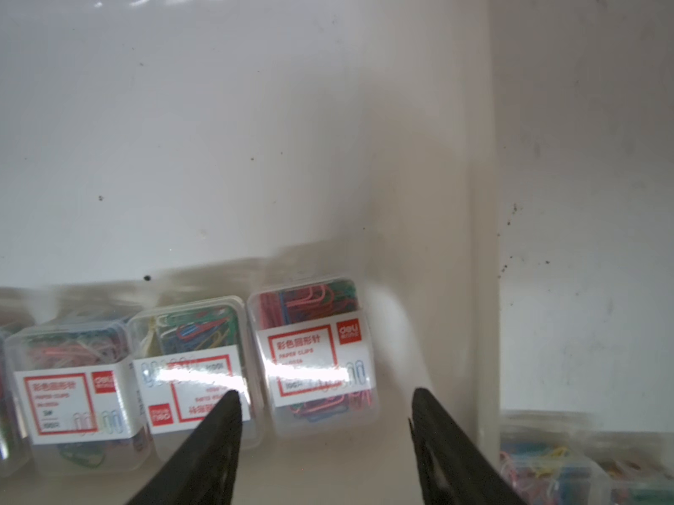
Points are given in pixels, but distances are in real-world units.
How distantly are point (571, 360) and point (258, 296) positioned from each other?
0.173 m

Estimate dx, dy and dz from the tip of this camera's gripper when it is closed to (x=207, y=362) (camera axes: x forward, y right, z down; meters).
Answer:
(0.037, -0.058, 0.000)

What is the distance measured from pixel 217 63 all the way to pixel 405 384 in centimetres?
18.3

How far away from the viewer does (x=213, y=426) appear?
0.077m

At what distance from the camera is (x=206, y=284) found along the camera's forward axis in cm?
14.5

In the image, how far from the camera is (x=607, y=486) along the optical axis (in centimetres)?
15.7

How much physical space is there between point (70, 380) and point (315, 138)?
0.157 meters

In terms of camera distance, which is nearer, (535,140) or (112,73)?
(112,73)

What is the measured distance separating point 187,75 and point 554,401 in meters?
0.253

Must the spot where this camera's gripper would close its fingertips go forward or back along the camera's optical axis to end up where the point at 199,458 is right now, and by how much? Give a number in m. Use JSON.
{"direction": "back", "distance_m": 0.028}

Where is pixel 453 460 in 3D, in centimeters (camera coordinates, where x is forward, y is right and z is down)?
(7.3, 2.9, 4.8)

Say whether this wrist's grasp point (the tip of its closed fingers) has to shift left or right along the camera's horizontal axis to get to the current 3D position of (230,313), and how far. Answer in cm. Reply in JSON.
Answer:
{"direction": "left", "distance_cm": 4.8}

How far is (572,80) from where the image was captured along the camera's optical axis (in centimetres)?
14.8

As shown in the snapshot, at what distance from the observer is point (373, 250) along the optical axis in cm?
14.9

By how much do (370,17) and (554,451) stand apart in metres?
0.232

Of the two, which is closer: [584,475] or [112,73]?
[112,73]

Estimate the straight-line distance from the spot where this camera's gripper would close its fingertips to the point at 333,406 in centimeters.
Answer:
5.8

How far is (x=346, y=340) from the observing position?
5.31 inches

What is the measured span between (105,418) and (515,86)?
25.2 cm

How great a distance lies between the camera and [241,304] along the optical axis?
0.145 meters

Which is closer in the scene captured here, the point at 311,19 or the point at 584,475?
the point at 311,19

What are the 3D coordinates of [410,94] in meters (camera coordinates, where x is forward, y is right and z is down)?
(0.142, 0.036, -0.073)

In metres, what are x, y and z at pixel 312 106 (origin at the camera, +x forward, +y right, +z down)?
(0.138, -0.012, -0.067)

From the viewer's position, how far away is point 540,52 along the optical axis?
146 mm

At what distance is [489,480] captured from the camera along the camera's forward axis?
65 mm
